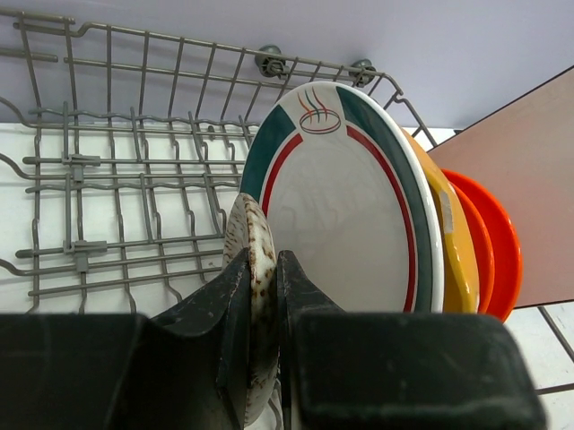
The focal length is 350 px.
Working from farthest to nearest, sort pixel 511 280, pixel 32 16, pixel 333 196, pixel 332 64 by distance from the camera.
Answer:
pixel 332 64, pixel 32 16, pixel 511 280, pixel 333 196

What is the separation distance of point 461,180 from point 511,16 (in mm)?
321

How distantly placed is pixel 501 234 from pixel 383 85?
0.265m

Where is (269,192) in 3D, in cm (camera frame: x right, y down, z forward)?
(-0.8, -2.0, 27.2)

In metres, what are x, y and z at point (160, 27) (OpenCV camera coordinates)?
(-0.103, -0.165, 0.301)

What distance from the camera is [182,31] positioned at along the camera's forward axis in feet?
1.022

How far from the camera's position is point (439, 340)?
0.032 m

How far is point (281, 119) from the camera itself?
0.236 meters

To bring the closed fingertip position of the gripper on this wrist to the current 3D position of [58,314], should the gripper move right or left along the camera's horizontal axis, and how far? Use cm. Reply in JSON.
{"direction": "left", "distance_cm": 1.7}

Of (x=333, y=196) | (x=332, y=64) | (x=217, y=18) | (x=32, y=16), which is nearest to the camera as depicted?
(x=333, y=196)

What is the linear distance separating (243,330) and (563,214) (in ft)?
0.886

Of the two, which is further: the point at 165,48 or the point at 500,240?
the point at 165,48

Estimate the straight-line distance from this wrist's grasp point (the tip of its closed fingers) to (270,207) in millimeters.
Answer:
127

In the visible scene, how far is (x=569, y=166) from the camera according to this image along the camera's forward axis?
24.6 centimetres

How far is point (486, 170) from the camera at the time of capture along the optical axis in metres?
0.291

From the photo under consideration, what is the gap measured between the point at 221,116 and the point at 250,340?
330mm

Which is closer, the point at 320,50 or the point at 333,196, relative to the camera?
the point at 333,196

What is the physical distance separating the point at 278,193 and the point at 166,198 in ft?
0.382

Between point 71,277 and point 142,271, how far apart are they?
1.92 inches

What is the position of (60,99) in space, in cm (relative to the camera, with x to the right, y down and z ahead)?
(-20.0, -10.8, 31.7)

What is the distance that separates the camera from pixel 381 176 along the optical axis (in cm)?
17.1

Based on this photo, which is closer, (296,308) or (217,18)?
(296,308)

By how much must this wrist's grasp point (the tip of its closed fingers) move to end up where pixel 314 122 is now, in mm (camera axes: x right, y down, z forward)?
(26, -75, 65)

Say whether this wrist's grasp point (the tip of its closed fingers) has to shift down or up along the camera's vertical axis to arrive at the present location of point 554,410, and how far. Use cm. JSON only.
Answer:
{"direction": "down", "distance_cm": 17.8}

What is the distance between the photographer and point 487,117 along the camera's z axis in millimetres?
290

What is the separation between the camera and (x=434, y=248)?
5.21 inches

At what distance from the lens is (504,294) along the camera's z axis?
236 mm
